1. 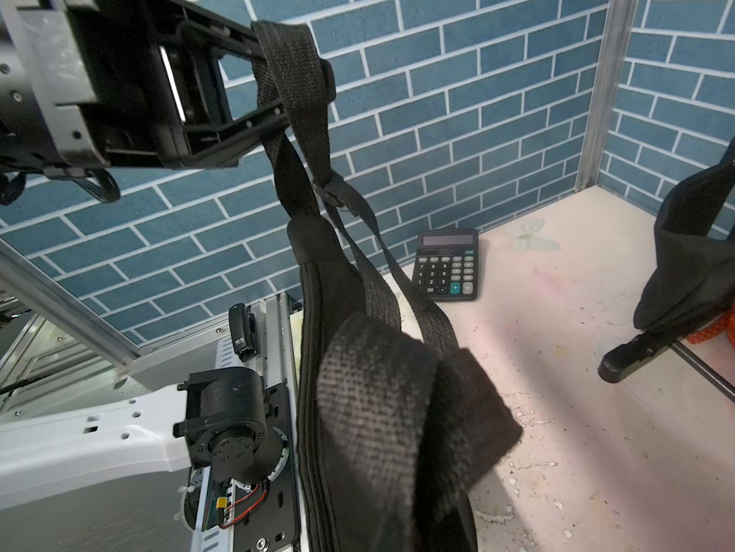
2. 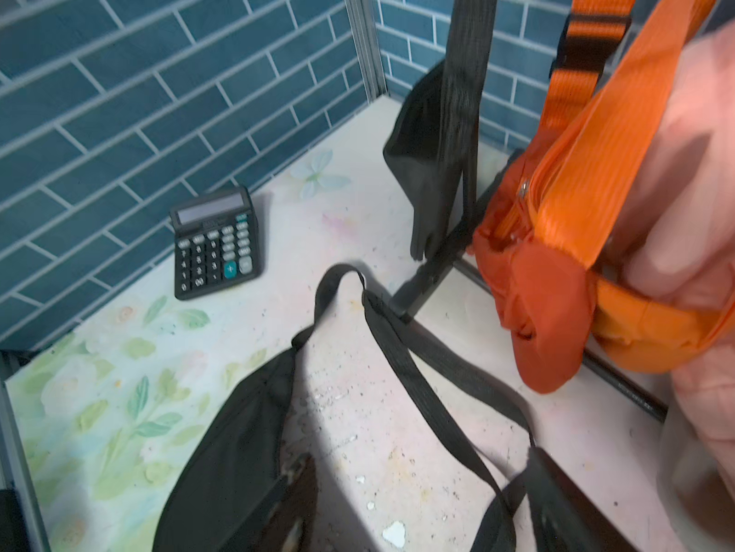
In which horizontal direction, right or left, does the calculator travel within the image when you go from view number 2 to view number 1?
Right
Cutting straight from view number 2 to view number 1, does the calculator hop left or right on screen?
Right
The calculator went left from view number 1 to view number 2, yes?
Yes
